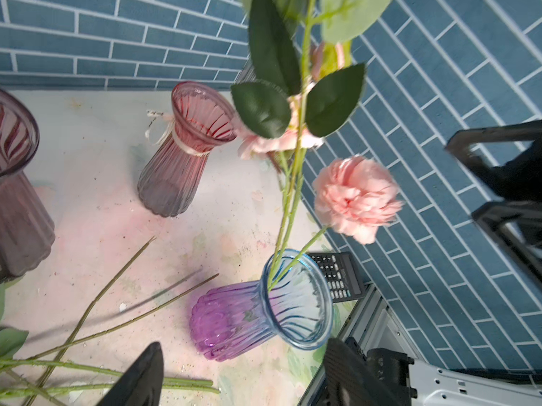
**Question:** After a 180-degree roll of the camera about its lens axis, is the pink bloom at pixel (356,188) pictured to the right or left of the vase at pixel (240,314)? Format: JSON
**Answer:** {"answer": "left"}

**Question:** Laying a cloth over one half of the frame, left or right, which half leaves the pink bloom uncovered? Format: JSON
**Answer:** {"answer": "left"}

**Question:** Starting a slow upward pan at the bottom of the picture, which would a viewer see before the other: the vase or the pink bloom? Format: JSON
**Answer:** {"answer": "the vase"}

